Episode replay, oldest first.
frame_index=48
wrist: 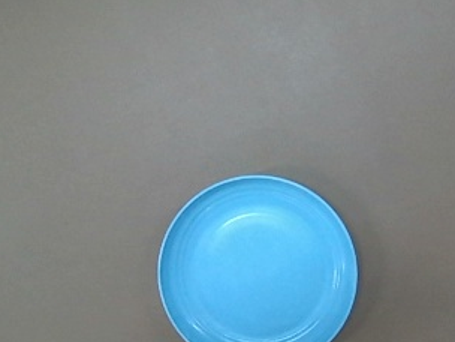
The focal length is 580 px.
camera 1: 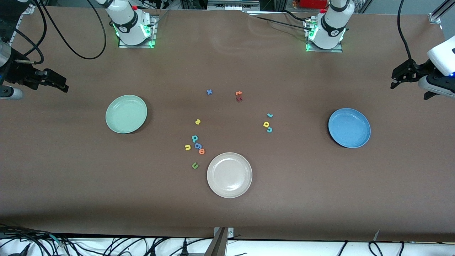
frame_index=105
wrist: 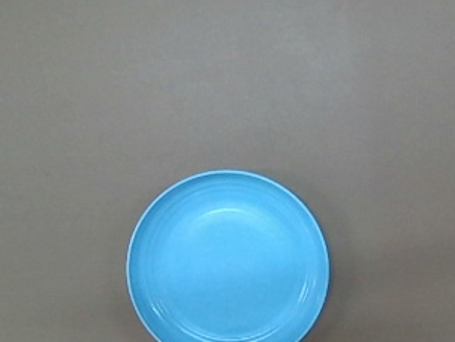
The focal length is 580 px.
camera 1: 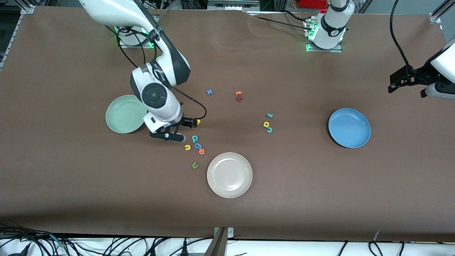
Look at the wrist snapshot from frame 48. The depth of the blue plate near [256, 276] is fifty-eight centimetres.
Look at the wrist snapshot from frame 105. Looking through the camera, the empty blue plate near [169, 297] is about fifty-eight centimetres away.
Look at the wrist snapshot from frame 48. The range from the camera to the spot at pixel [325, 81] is fifty-eight centimetres.
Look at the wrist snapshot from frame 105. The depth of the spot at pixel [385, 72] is fifty-seven centimetres.
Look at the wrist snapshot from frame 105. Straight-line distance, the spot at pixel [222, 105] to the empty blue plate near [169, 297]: twenty centimetres.
